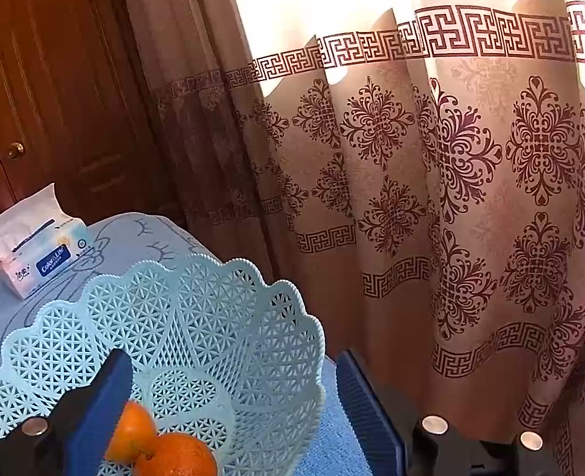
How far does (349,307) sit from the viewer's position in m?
0.872

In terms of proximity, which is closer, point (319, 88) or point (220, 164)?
point (319, 88)

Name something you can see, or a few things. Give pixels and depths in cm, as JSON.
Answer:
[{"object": "basket", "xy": [177, 301], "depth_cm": 24.1}, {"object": "tissue pack", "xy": [35, 246], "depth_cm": 35.6}]

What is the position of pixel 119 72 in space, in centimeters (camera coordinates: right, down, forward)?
(-63.3, -65.4, 115.6)

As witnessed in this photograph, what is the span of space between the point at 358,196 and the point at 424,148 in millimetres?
146

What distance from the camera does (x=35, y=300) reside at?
32.9 centimetres

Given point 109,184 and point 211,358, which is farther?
point 109,184

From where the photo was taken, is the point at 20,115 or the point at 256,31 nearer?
the point at 256,31

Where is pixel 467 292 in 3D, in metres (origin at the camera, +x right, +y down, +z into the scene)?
(0.206, 0.058, 0.379)

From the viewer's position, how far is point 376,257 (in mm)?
610

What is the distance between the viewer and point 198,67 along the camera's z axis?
899 millimetres

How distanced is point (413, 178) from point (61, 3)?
1378 millimetres

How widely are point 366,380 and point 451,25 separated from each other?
1.028ft

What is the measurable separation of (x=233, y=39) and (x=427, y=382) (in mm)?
919

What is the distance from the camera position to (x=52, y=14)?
94.2 centimetres

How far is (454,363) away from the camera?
431 millimetres

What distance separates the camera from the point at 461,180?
1.080ft

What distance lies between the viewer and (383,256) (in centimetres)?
61.2
